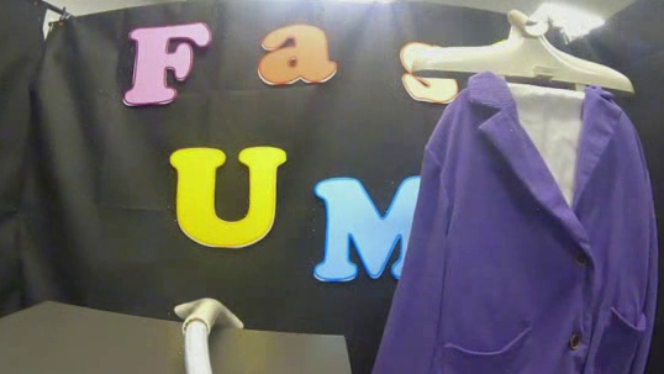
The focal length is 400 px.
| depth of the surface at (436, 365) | 18 inches. |
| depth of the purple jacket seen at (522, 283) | 18 inches. |
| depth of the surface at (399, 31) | 46 inches. |
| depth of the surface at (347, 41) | 45 inches. |
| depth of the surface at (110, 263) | 37 inches. |
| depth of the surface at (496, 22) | 50 inches. |
